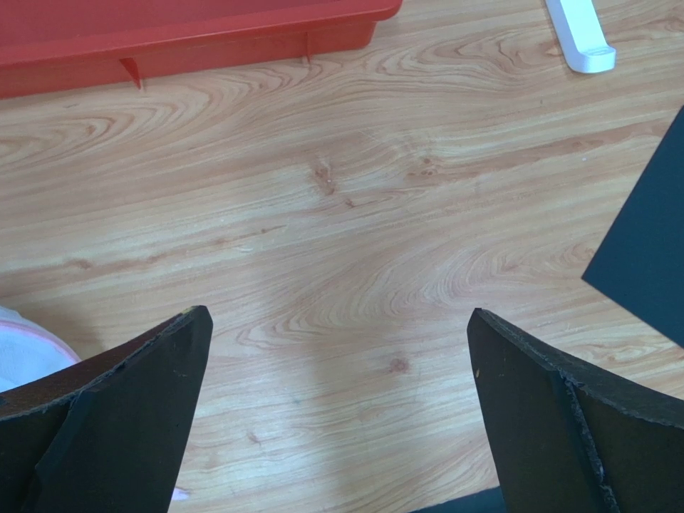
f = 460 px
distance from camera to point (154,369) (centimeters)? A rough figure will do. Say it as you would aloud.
ten centimetres

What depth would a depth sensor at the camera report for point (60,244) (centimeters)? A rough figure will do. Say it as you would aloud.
thirty-eight centimetres

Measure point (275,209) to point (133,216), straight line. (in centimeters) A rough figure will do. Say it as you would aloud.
twelve centimetres

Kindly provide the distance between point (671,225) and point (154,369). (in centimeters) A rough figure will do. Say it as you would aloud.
forty-six centimetres

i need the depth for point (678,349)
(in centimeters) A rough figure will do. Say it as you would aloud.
forty centimetres

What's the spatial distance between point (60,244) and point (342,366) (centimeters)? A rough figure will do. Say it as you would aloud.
twenty-five centimetres

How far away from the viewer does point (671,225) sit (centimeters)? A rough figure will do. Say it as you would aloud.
forty-two centimetres

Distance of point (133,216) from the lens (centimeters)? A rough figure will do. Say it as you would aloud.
thirty-eight centimetres

